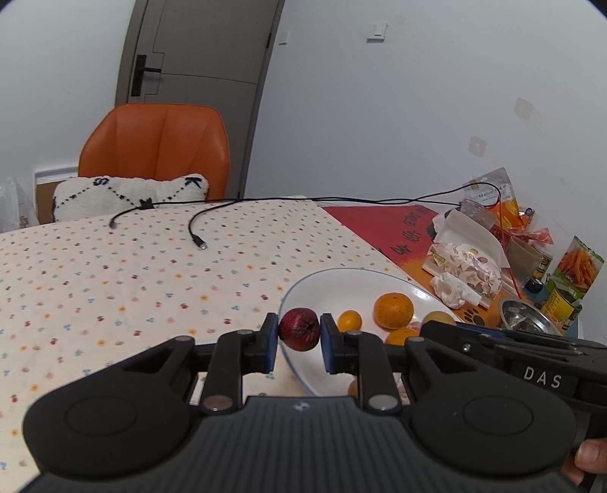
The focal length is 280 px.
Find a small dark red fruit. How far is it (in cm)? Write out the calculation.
Pixel: (300, 328)
Endpoints: (299, 307), (299, 351)
Size in the image = 351 - 307 = 44 px
Real size ≈ 2.3 cm
Distance = focal length × real size / size in the image = 280 × 2.3 / 44 = 14.6 cm
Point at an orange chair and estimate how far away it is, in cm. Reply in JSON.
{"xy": [156, 152], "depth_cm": 74.0}
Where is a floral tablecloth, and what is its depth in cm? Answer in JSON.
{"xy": [114, 273], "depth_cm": 27.3}
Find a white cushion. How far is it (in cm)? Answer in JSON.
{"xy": [129, 195], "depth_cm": 64.4}
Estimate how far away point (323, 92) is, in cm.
116.3
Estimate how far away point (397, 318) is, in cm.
27.4
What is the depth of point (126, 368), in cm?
7.0
